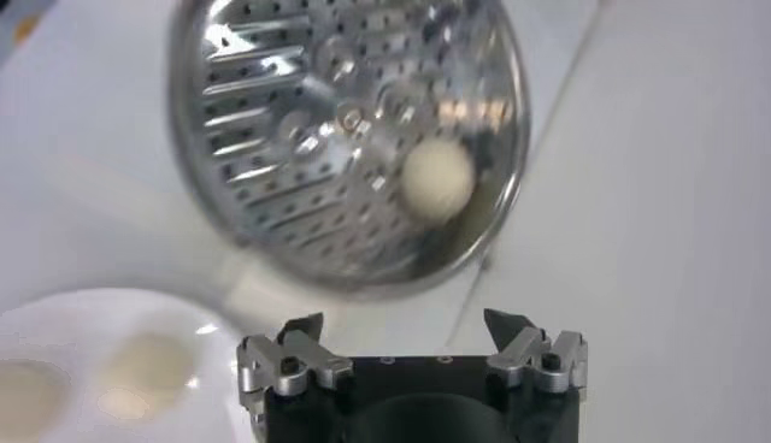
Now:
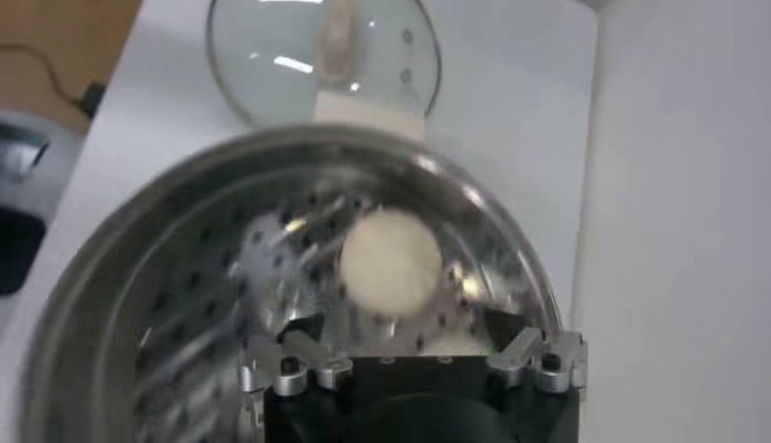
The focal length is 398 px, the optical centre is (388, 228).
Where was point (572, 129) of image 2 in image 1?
[553, 70]
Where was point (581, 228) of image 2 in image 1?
[535, 148]
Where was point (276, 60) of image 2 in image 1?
out of view
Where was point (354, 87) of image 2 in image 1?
out of view
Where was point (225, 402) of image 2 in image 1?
[277, 111]
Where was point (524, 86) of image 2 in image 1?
[530, 19]
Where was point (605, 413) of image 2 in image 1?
[512, 278]
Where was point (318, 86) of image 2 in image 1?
out of view
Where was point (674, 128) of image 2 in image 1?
[627, 86]
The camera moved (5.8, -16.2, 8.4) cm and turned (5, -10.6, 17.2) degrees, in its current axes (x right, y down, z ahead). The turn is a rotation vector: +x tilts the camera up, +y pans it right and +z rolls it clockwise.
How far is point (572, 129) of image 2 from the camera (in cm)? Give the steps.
Same point in image 1: (553, 70)
Lens distortion: small
Corrected for the turn = (553, 70) rotated by (-5, 10.6, -17.2) degrees = (584, 42)
Parallax in y = 42 - 129 = -87 px
Pixels from centre = 42 - 228 = -186 px
Depth = (focal length · move down - pixels from centre · move ahead) / parallax = (398 · (-16.2) - (-186) · 8.4) / (-87) = (-6447.6 - (-1562.4)) / (-87) = -4885.2 / (-87) = 56.2 cm
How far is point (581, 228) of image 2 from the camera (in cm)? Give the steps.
Same point in image 1: (535, 148)
Lens distortion: small
Corrected for the turn = (535, 148) rotated by (-5, 10.6, -17.2) degrees = (593, 124)
Parallax in y = 124 - 228 = -104 px
Pixels from centre = 124 - 228 = -104 px
Depth = (focal length · move down - pixels from centre · move ahead) / parallax = (398 · (-16.2) - (-104) · 8.4) / (-104) = (-6447.6 - (-873.6)) / (-104) = -5574 / (-104) = 53.6 cm
